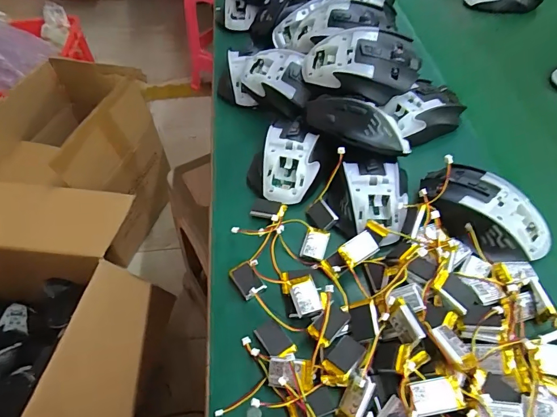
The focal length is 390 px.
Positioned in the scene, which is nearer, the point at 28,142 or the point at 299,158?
the point at 299,158

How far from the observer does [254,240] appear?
357mm

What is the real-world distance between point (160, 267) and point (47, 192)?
441mm

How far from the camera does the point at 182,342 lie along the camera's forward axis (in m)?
1.084

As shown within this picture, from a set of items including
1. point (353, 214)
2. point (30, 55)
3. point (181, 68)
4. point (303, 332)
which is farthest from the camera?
point (181, 68)

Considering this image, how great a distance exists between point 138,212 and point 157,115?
760 mm

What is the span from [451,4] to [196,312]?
3.098 ft

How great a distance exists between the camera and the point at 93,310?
73.1cm

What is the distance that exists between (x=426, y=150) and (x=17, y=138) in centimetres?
116.7

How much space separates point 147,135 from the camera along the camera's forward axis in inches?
48.35

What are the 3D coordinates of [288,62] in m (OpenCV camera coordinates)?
(0.012, -0.166, 0.444)

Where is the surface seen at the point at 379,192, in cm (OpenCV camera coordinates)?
(9.2, -1.4, 35.6)

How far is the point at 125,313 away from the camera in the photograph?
29.68 inches

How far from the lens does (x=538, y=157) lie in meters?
0.532

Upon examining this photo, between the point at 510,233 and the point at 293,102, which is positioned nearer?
the point at 510,233

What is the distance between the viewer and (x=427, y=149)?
43.4 cm

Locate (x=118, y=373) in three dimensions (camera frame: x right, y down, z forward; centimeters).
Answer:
(-30.0, 30.8, 73.1)

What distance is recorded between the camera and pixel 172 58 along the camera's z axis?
2106 millimetres

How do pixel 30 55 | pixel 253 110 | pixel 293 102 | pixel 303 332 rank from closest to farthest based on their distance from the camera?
pixel 303 332, pixel 293 102, pixel 253 110, pixel 30 55

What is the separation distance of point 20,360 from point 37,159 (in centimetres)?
55.2

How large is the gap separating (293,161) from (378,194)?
0.297ft

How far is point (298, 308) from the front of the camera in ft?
1.003

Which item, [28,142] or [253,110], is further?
[28,142]
